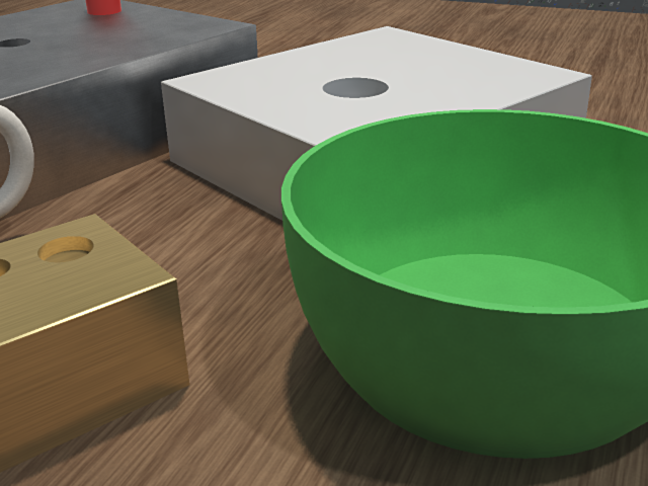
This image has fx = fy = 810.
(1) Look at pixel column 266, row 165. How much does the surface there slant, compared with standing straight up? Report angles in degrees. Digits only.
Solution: 0
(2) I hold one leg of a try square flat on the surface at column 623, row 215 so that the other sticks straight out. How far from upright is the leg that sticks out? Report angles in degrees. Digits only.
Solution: 76
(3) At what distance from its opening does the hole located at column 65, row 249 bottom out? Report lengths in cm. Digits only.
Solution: 0.5
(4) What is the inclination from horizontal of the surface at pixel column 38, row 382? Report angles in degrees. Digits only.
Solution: 90
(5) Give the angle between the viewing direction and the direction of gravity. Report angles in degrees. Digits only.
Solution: 61
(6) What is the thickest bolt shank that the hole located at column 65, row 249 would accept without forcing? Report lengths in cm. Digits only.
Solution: 1.9
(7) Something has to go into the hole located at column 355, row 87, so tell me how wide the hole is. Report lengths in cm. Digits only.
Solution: 3.4
